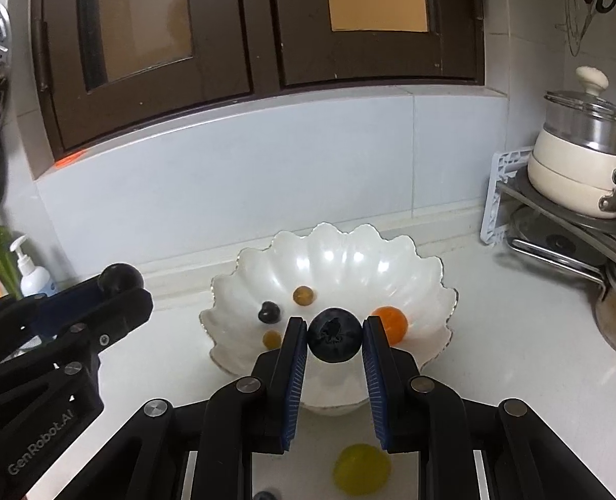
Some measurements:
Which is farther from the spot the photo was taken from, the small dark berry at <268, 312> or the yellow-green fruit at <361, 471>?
That would be the small dark berry.
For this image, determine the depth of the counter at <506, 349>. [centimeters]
30.6 cm or so.
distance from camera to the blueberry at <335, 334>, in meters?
Roughly 0.118 m.
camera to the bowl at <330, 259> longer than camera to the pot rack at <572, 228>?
yes
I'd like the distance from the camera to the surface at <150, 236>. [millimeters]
About 435 mm.
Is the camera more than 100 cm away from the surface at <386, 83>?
no
